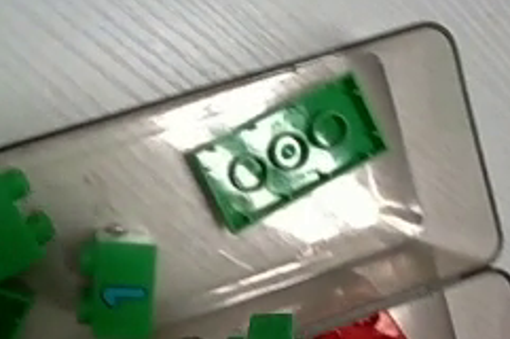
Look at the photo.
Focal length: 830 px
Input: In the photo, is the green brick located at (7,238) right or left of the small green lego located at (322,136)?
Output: left
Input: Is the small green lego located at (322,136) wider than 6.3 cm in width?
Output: no
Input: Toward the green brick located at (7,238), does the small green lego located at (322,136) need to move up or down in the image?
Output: down
